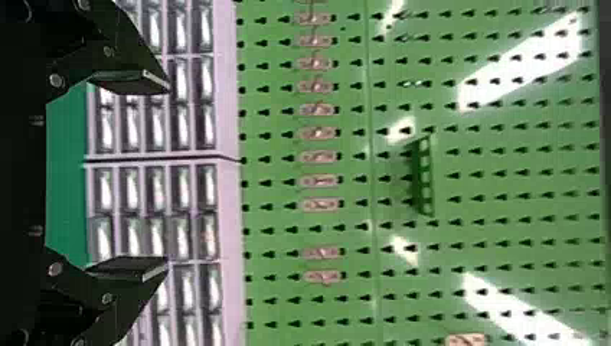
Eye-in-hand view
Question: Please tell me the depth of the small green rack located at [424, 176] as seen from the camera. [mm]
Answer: 614 mm

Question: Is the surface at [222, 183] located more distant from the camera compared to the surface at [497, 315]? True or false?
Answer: false

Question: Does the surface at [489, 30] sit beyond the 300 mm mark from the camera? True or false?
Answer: true

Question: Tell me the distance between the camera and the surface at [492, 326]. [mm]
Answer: 649 mm

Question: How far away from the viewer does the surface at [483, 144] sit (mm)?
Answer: 656 mm

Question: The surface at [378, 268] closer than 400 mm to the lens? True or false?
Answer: false

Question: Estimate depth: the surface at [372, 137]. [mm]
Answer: 657 mm

